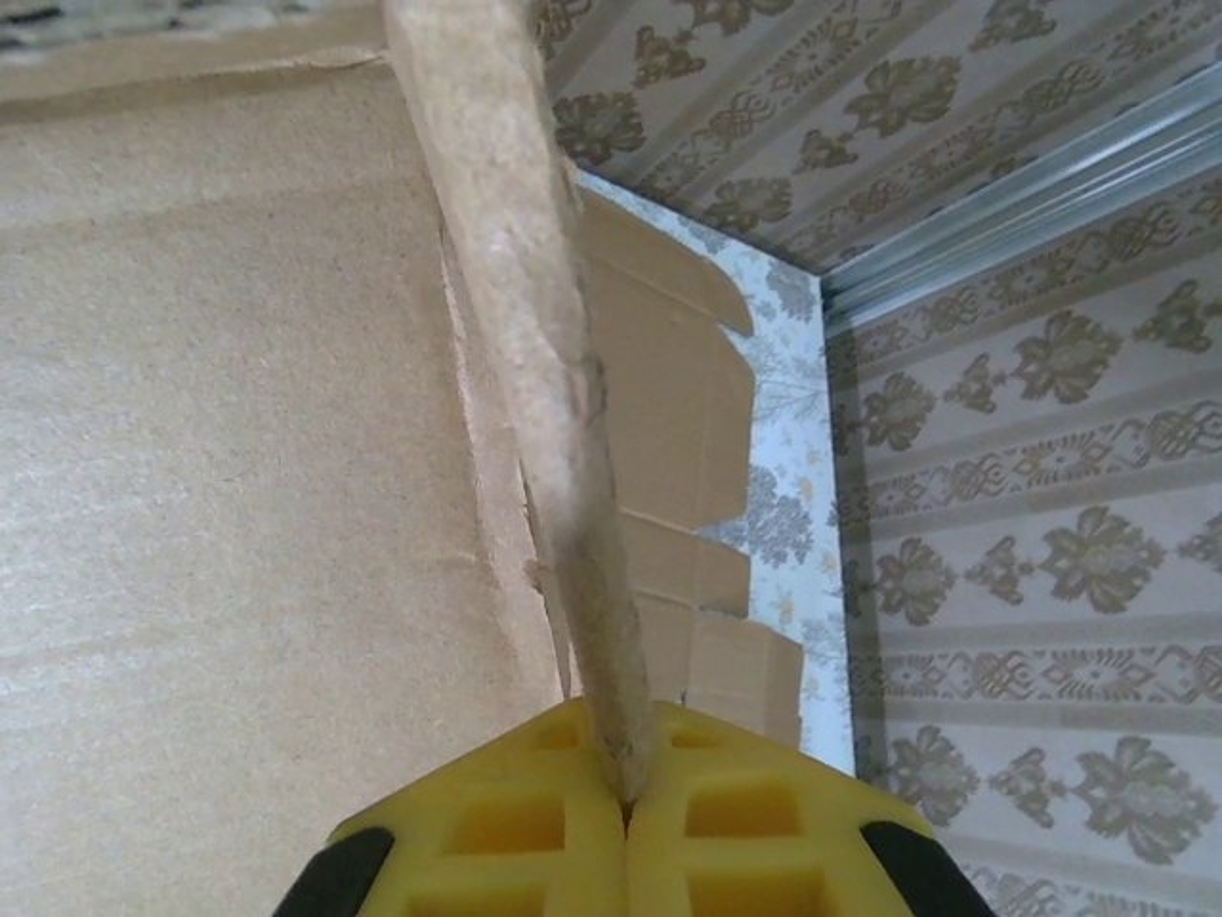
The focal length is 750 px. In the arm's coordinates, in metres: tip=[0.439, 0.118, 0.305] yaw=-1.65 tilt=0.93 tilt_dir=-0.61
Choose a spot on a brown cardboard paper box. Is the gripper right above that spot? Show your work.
Brown cardboard paper box: pixel (273, 610)
Going straight down, the gripper lands at: (248, 723)
Offset right in the image ≈ -0.028 m (measured parallel to the ground, though from here the point appears right of the landing spot)
Offset up in the image ≈ 0.024 m
Image right, in the arm's axes = (cos(yaw), sin(yaw)) = (cos(-1.65), sin(-1.65)) = (-0.079, -0.997)
Image up, in the arm's axes = (-sin(yaw), cos(yaw)) = (0.997, -0.079)
Move = offset right · image right + offset up · image up = -0.028 · (-0.079, -0.997) + 0.024 · (0.997, -0.079) = (0.026, 0.026) m
New position = tip + move = (0.439, 0.118) + (0.026, 0.026) = (0.465, 0.144) m
Distance to move = √(0.026² + 0.026²) = 0.037 m
Lined up (within 0.02 m)? 0.037 ≥ 0.02, so no
